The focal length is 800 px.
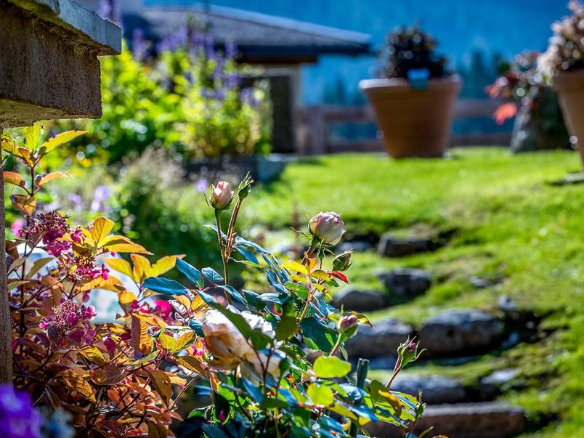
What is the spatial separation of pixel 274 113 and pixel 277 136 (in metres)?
0.33

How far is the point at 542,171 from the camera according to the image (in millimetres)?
6318

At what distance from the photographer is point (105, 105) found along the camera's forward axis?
23.7ft

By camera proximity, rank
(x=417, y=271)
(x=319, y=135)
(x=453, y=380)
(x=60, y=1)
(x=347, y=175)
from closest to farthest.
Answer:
1. (x=60, y=1)
2. (x=453, y=380)
3. (x=417, y=271)
4. (x=347, y=175)
5. (x=319, y=135)

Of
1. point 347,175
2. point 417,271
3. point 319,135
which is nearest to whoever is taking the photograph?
point 417,271

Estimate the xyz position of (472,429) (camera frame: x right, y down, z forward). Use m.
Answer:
(0.75, 0.88, 3.32)

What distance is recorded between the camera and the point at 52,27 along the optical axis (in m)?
1.01

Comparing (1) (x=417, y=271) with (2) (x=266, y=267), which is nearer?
(2) (x=266, y=267)

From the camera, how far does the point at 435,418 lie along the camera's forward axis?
332 cm

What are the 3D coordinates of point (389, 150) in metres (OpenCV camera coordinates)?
(1.13, -0.79, 9.19)

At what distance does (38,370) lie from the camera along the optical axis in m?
1.27

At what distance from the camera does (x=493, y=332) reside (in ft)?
13.0

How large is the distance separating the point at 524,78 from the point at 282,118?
393 cm

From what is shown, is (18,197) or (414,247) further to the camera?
(414,247)

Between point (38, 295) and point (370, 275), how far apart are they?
11.4ft

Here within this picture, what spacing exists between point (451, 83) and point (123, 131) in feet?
13.1

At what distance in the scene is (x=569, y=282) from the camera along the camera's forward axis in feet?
14.0

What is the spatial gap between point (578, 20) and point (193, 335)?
5.14 m

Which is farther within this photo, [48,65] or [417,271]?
[417,271]

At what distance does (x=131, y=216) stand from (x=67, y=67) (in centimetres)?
317

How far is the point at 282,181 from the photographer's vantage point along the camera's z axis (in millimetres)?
7430

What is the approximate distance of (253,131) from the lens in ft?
25.7

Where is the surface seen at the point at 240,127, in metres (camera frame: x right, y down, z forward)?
(-0.50, -0.89, 7.71)
